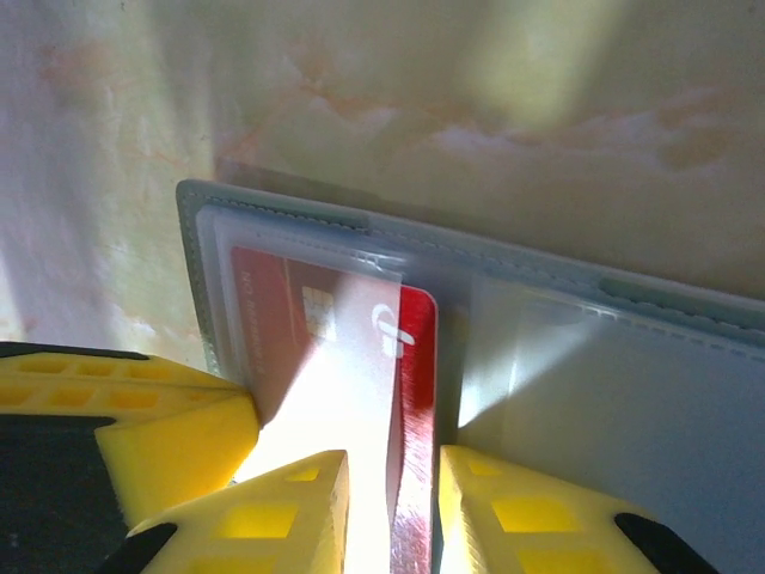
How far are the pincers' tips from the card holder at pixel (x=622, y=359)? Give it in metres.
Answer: Approximately 0.048 m.
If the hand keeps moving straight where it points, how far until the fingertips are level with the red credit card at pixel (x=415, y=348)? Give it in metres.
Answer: Approximately 0.006 m.
